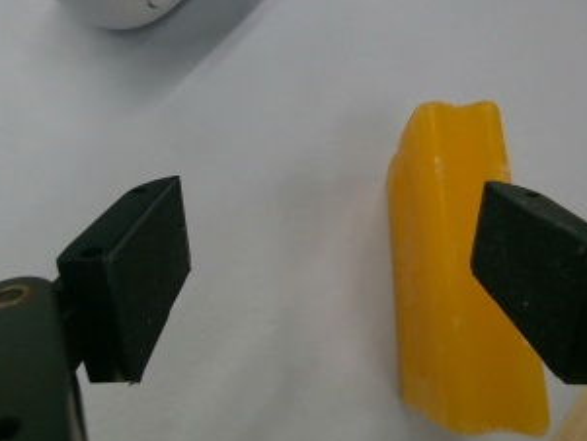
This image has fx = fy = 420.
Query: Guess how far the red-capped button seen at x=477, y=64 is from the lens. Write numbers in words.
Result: No red-capped button visible.
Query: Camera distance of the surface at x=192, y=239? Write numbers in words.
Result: Twenty centimetres.
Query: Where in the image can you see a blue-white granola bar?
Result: Can't see any blue-white granola bar.
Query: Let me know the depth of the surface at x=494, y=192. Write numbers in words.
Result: Ten centimetres.
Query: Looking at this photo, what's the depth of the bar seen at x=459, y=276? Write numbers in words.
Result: Thirteen centimetres.
